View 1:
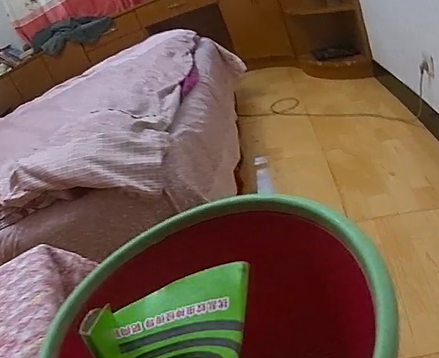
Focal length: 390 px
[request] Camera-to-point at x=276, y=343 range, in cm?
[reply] 37.5cm.
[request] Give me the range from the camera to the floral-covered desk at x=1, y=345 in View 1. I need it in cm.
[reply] 28.4cm.
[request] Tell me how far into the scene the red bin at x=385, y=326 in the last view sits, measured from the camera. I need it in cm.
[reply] 17.8cm.
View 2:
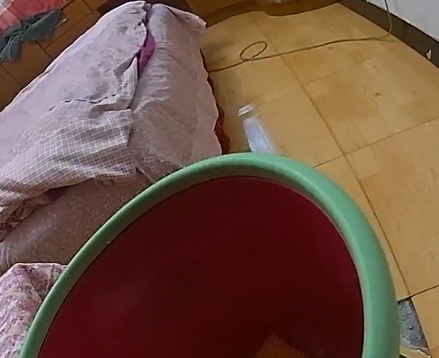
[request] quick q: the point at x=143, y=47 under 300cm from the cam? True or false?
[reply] True.
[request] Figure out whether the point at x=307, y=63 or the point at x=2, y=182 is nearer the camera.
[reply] The point at x=2, y=182.
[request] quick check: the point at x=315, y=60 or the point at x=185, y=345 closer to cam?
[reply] The point at x=185, y=345.
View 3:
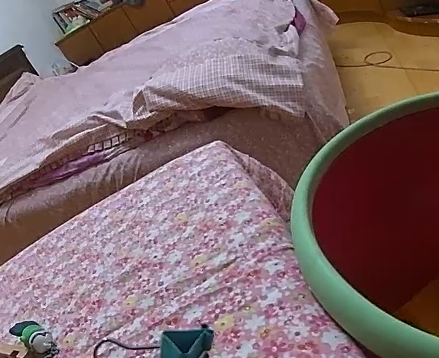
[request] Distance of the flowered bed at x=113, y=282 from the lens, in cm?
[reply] 30.0cm.
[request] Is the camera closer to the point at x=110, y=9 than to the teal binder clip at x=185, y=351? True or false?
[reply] False.
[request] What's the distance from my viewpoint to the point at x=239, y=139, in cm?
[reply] 76.4cm.
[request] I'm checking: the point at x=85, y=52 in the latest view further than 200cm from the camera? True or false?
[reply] True.
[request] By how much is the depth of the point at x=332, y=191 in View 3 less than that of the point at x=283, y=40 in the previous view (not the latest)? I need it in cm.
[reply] 163.4cm.
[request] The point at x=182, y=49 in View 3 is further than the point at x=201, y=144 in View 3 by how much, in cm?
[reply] 45.3cm.
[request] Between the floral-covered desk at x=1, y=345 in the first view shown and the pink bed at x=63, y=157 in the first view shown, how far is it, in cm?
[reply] 50.4cm.
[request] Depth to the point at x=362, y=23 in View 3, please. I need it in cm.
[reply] 256.3cm.
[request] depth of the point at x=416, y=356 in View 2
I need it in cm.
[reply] 59.3cm.
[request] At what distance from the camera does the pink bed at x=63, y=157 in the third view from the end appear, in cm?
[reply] 73.5cm.
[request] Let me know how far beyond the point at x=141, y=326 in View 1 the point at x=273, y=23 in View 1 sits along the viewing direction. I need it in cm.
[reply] 247.3cm.
